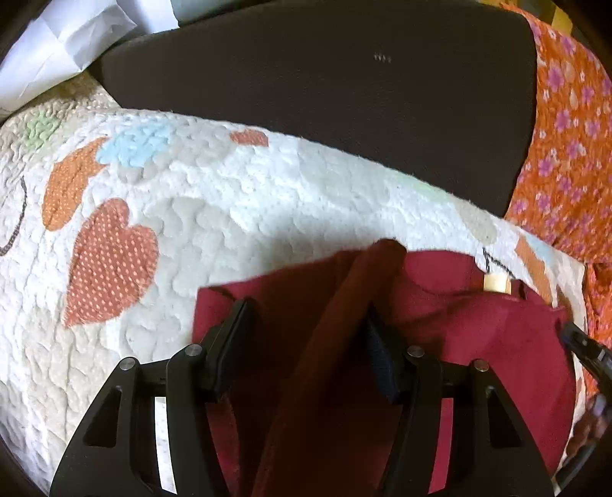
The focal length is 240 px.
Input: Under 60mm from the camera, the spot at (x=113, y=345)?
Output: nope
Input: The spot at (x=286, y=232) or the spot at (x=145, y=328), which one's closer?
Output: spot at (x=145, y=328)
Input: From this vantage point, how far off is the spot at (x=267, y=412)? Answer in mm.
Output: 90
